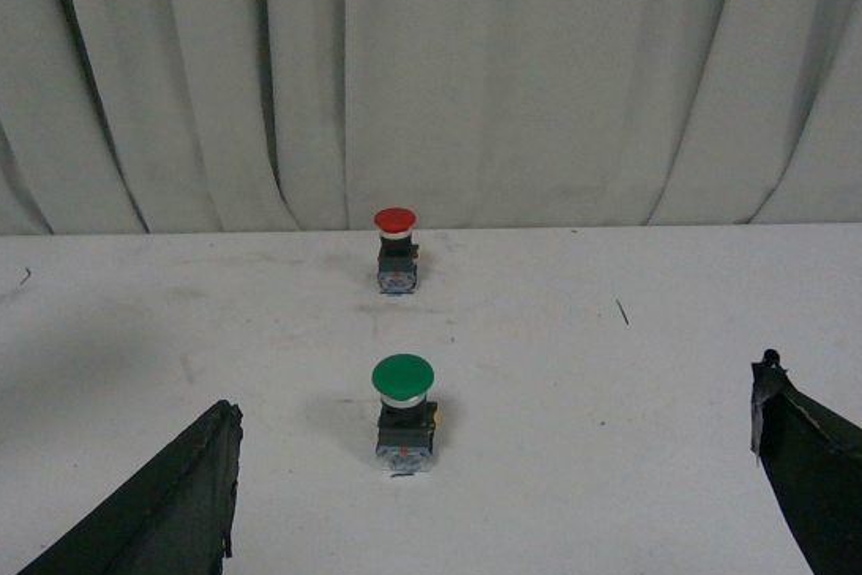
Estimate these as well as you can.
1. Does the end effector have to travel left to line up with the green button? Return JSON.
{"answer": true}
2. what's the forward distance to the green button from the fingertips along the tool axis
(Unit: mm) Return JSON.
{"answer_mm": 221}
